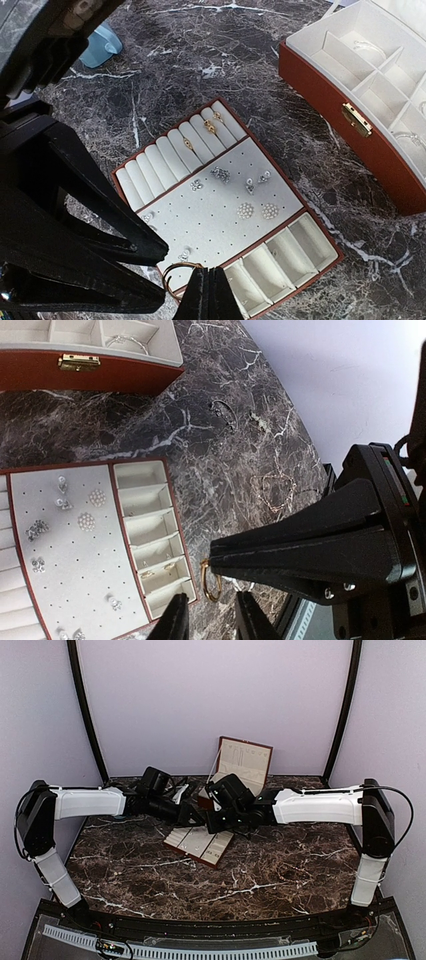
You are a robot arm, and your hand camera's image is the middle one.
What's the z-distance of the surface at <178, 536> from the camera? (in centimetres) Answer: About 22.1 cm
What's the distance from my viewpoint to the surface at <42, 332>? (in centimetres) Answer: About 17.1 cm
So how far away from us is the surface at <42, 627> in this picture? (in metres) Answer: About 0.116 m
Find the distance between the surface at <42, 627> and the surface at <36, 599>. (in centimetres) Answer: About 2.4 cm
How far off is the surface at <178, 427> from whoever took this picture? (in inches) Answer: About 11.2 in
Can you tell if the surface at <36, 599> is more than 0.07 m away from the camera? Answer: Yes
